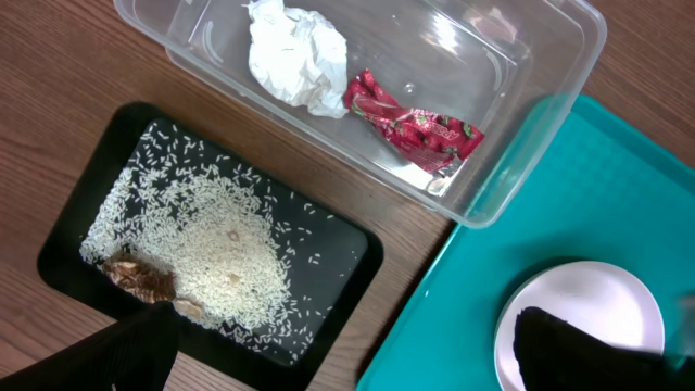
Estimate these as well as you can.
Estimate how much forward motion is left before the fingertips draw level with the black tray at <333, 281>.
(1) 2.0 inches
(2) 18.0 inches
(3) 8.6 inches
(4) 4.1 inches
3
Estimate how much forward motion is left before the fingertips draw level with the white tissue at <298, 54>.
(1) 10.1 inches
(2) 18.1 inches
1
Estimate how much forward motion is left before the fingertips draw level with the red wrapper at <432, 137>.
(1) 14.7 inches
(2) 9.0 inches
2
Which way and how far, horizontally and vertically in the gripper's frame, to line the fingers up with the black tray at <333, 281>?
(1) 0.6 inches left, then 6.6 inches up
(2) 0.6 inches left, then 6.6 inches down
2
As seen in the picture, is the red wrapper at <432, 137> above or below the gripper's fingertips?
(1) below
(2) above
2
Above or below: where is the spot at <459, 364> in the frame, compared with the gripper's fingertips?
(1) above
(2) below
2
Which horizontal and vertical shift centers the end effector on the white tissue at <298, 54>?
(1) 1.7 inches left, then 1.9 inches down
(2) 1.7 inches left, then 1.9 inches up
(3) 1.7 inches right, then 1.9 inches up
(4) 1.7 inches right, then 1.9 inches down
2
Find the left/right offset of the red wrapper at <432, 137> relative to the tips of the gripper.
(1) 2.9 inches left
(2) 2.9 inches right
2
